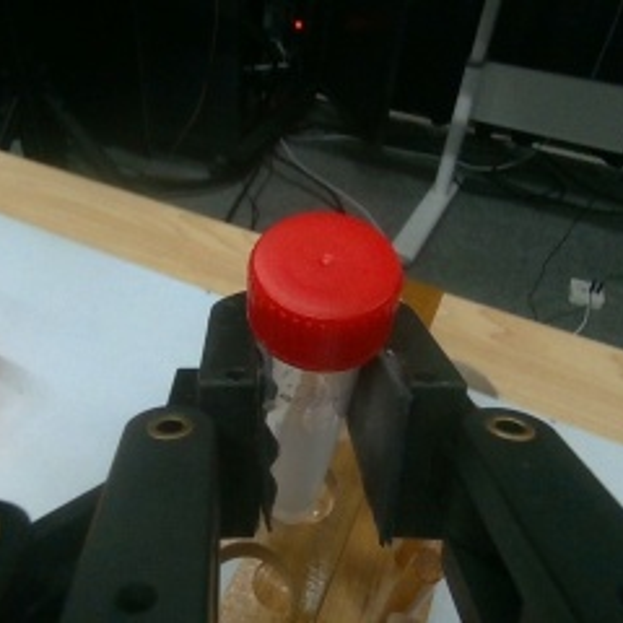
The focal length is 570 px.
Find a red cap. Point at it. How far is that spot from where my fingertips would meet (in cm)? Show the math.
Where the fingertips would meet: at (295, 343), depth ≈ 11.2 cm
Red cap: at (325, 279), depth ≈ 7.3 cm
Ahead = object depth − fingertip depth = 7.3 − 11.2 = -3.9 cm
Right of the fingertips ≈ 0.1 cm
Down from the fingertips ≈ -1.1 cm
Straight-line distance = √(ahead² + right² + down²) = √((-3.9)² + 0.1² + (-1.1)²) = 4.1 cm
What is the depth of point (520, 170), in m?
1.812
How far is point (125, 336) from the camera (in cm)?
31.7
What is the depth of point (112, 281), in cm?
35.3
